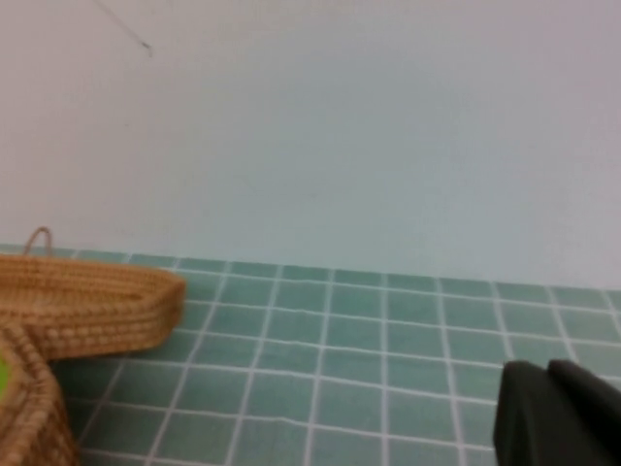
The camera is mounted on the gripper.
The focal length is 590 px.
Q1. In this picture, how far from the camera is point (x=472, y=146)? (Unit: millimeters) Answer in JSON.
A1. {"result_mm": 465}

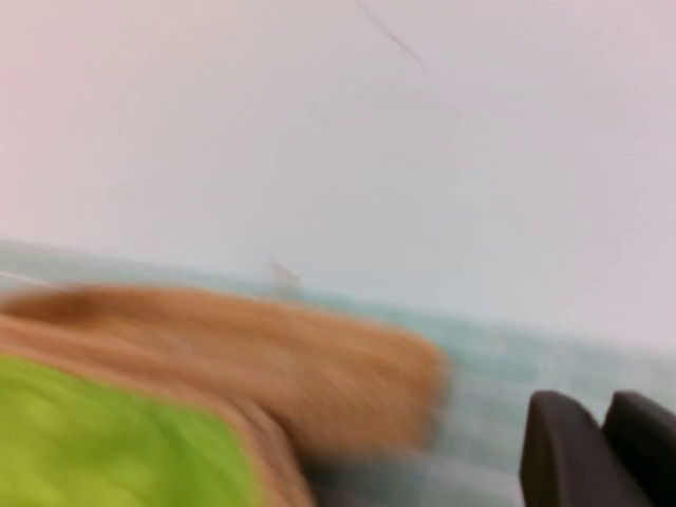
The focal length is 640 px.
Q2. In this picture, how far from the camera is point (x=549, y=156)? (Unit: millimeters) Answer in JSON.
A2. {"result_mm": 397}

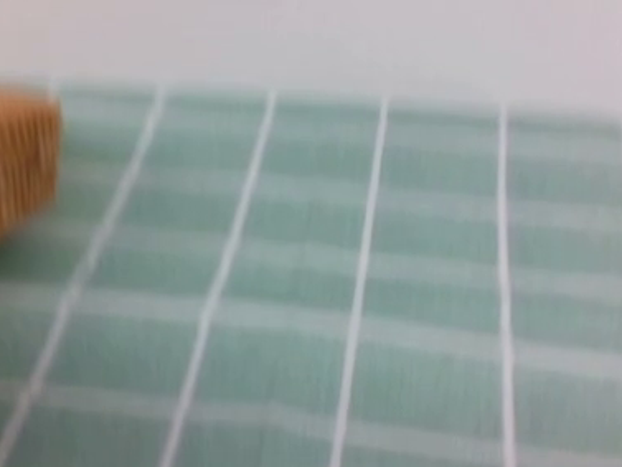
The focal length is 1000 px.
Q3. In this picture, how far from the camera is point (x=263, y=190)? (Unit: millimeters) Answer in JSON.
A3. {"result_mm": 384}

